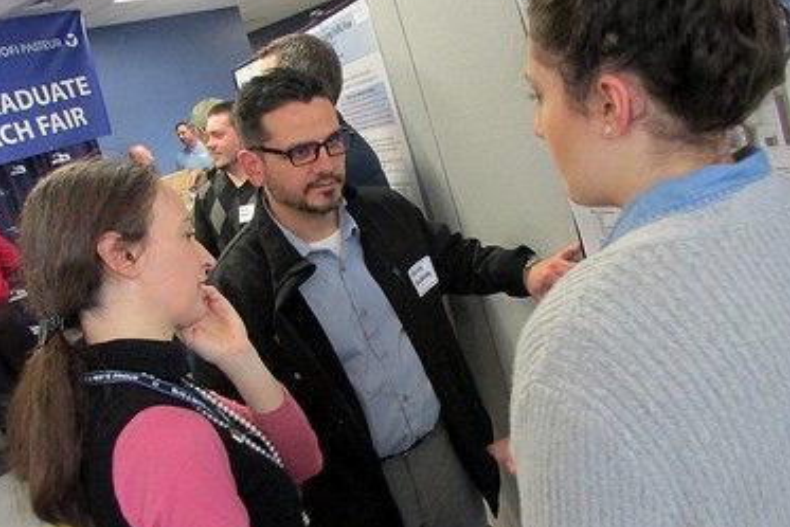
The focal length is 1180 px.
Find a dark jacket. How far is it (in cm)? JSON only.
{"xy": [329, 388], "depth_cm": 176.4}
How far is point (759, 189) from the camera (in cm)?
98.2
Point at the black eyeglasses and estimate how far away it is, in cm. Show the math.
Location: (312, 149)
Edges: (250, 149), (350, 138)
Span in pixels = √((350 - 250)² + (149 - 138)²) = 101 px
Actual span ≈ 15.0 cm
Depth = focal length · actual span / span in pixels = 1180 · 15.0 / 101 = 175.2 cm
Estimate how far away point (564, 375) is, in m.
0.925
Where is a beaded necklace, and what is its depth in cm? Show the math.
Location: (198, 405)
Edges: (83, 373), (280, 458)
Span in pixels = √((280 - 83)² + (458 - 373)²) = 215 px
Actual span ≈ 24.8 cm
Depth = focal length · actual span / span in pixels = 1180 · 24.8 / 215 = 136.1 cm
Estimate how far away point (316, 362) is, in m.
1.748
